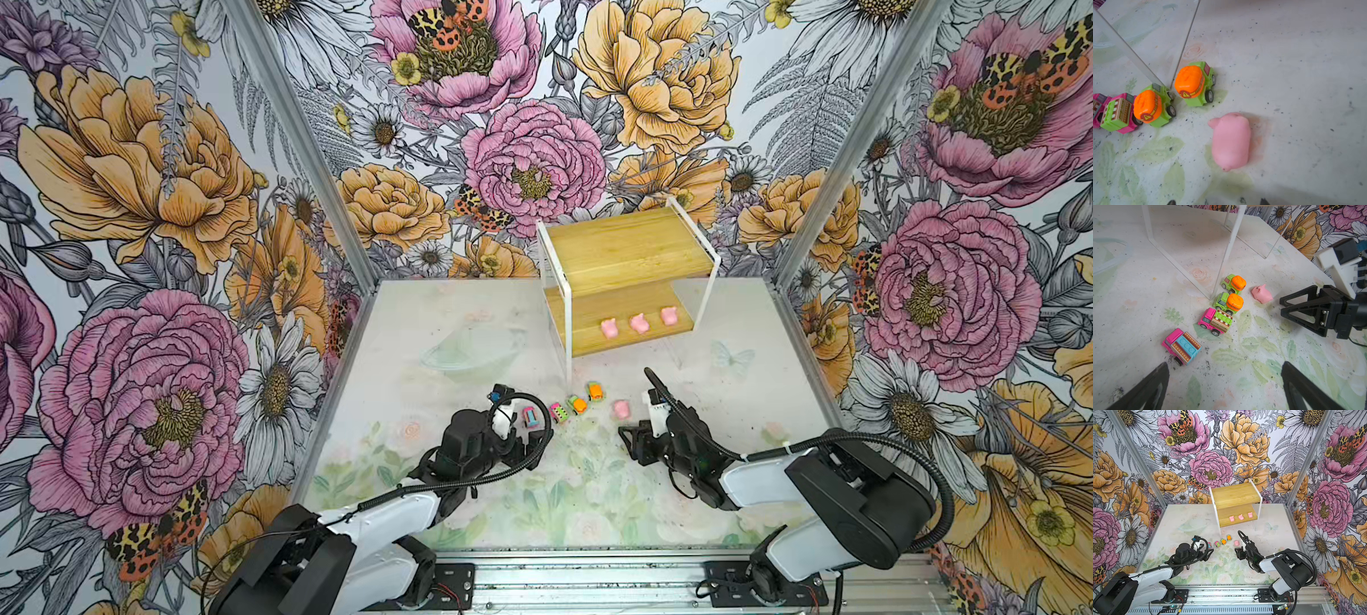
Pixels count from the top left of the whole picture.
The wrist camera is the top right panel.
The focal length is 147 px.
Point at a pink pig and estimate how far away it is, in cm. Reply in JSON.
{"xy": [1230, 142], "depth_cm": 10.9}
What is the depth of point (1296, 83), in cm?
13.9
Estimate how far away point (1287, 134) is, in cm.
12.2
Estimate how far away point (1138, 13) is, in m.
0.363
